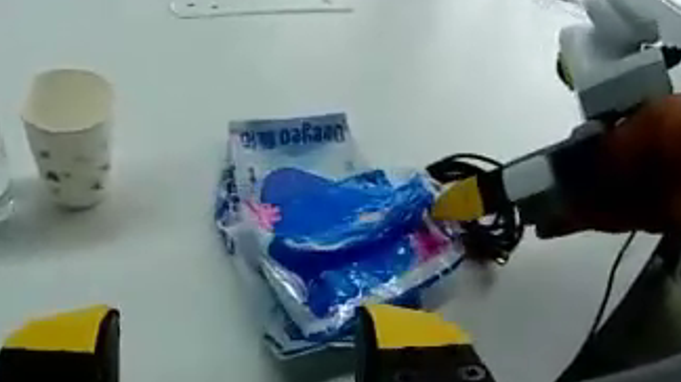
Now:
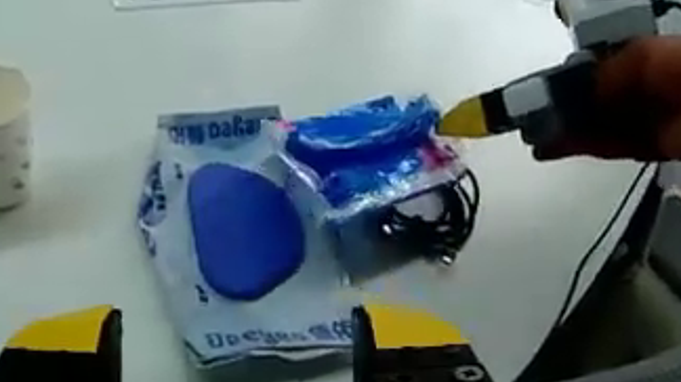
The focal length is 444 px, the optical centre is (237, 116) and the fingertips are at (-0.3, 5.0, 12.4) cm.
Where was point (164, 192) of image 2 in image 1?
[239, 194]
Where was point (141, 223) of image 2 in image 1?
[219, 224]
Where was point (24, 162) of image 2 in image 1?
[103, 164]
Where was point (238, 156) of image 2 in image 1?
[307, 161]
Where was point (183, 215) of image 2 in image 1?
[258, 217]
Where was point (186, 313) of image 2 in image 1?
[265, 309]
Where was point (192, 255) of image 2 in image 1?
[268, 254]
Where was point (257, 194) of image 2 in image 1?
[328, 198]
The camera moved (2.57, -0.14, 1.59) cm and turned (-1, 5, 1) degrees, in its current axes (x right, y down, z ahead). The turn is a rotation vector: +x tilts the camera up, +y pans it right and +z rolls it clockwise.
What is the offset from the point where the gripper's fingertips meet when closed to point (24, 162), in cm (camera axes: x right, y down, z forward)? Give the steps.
In image 1: (103, 164)
Lens distortion: too large to triangulate
Depth by eye ≈ 26.6 cm
Right of the camera ≈ -14.0 cm
Down from the camera ≈ 3.1 cm
From the fingertips = (right, down, depth) − fingertips = (-14.0, 3.1, 26.6) − (-0.3, 5.0, 12.4) = (-13.7, -1.9, 14.2) cm
Would closing now pinch that exact spot? no
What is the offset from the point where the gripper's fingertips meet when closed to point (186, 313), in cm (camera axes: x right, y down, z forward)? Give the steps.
In image 1: (265, 309)
Lens distortion: too large to triangulate
Depth by eye ≈ 22.8 cm
Right of the camera ≈ -2.9 cm
Down from the camera ≈ 11.0 cm
From the fingertips = (right, down, depth) − fingertips = (-2.9, 11.0, 22.8) − (-0.3, 5.0, 12.4) = (-2.6, 6.0, 10.4) cm
Would closing now pinch that exact spot? no
